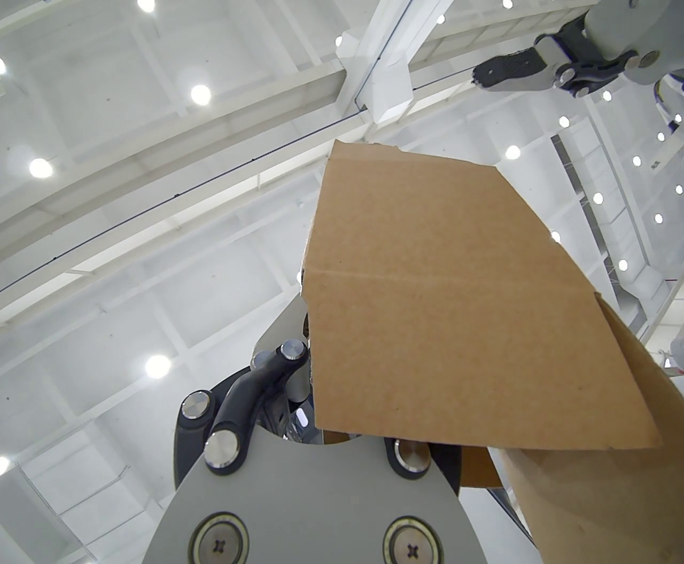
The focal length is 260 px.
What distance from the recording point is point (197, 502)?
0.050 metres

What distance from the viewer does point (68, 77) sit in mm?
2788

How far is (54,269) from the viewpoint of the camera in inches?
105.94

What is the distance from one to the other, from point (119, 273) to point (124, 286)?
0.187 metres

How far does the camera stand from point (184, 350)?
3.423 metres

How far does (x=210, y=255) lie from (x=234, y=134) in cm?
164.9

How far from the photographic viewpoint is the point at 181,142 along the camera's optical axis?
2.943m

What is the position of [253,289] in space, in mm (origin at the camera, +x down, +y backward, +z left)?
(193, -3672, 1101)

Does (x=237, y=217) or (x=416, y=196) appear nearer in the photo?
(x=416, y=196)

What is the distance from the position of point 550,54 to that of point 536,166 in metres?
5.272

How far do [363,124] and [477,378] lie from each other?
393.0 cm

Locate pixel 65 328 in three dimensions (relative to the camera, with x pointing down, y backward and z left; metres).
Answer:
(0.652, -3.115, 3.353)

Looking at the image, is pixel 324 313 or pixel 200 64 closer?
pixel 324 313

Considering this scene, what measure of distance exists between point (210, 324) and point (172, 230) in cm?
133.9

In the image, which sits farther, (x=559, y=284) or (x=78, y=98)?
(x=78, y=98)

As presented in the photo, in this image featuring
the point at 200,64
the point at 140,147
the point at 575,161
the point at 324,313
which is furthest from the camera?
the point at 575,161

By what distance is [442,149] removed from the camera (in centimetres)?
377.8

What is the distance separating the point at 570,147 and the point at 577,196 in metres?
0.819

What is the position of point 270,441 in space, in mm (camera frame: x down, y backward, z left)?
(41, -62, 14)

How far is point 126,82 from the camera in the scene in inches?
115.85

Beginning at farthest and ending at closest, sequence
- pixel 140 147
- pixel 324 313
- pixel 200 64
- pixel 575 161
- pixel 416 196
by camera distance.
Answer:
1. pixel 575 161
2. pixel 200 64
3. pixel 140 147
4. pixel 416 196
5. pixel 324 313

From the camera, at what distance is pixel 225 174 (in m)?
2.998

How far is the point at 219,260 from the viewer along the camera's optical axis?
3.597 metres
